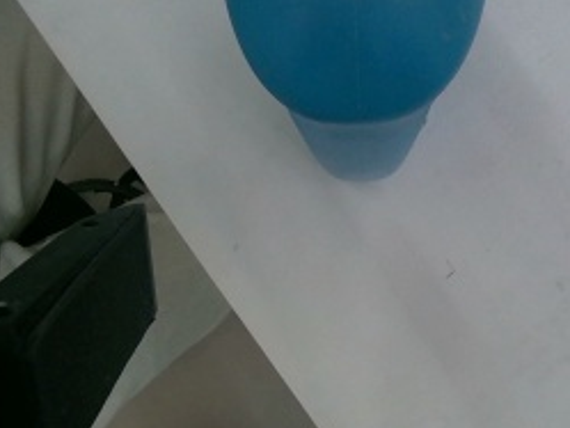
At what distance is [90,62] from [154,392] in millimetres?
810

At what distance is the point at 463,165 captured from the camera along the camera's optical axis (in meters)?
0.239

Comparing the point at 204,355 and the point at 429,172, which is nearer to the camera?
the point at 429,172

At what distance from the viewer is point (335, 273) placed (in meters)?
0.250

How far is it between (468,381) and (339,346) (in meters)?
0.064

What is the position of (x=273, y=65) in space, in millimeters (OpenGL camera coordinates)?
(-2, 28, -94)

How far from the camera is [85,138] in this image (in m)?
0.927

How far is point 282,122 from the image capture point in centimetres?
25.5

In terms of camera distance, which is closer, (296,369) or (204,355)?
(296,369)

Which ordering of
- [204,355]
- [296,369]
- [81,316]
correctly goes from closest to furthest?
1. [81,316]
2. [296,369]
3. [204,355]

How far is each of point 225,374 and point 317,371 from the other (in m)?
0.725

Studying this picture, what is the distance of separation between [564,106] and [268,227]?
0.519 ft

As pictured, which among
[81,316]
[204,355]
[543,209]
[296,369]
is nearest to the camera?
[81,316]

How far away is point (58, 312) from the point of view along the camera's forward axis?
69 millimetres

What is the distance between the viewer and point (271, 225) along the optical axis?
0.839 ft

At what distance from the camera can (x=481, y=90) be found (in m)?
0.238

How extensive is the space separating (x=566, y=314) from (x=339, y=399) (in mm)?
118

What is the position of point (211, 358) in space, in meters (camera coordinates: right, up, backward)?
(-0.132, -0.264, -0.937)

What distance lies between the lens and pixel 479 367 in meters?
0.237

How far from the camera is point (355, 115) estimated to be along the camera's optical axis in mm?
97

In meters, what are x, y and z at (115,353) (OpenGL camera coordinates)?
(-0.027, -0.023, -0.085)

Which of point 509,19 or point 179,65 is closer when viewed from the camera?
point 509,19

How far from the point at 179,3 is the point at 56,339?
0.236m
